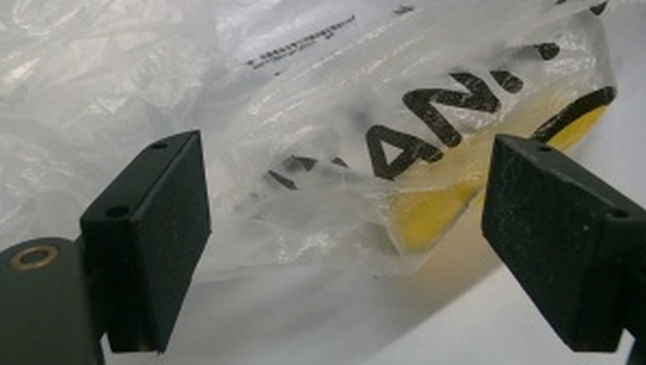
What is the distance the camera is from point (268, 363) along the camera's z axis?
14.0 centimetres

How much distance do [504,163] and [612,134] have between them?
0.153 m

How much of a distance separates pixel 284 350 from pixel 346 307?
0.96 inches

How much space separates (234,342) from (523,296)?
0.100 metres

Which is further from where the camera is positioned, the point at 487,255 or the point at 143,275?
the point at 487,255

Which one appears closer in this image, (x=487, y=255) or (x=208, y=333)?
(x=208, y=333)

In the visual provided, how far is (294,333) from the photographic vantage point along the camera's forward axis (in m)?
0.146

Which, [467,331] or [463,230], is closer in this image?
[467,331]

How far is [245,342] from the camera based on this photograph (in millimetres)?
142

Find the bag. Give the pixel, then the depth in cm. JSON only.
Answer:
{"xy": [420, 145], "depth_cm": 13.7}

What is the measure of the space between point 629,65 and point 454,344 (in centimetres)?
20.0

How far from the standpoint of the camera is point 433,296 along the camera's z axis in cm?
15.9

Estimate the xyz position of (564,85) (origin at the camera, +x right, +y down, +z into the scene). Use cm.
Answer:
(7.5, -3.0, 14.6)

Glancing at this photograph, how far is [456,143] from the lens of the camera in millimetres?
137

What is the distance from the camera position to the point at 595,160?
0.682 feet

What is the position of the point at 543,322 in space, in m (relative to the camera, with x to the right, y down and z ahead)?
(0.074, 0.047, 0.159)

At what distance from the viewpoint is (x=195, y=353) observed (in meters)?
0.139

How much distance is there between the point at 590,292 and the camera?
78 mm
